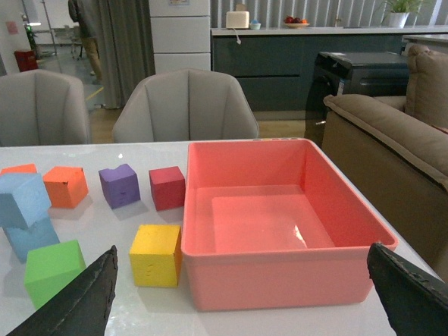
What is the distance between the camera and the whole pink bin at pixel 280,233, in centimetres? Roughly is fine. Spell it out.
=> Fifty-one centimetres.
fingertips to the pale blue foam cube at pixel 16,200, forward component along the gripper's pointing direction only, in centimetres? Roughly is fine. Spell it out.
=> Twenty-five centimetres.
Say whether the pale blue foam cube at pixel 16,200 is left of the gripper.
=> Yes.
